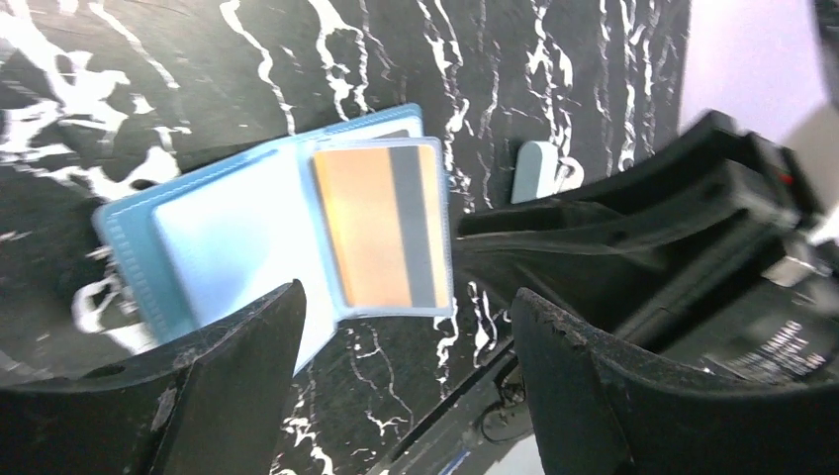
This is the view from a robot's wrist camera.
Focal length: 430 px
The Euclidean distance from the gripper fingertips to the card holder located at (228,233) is 7.1 centimeters.
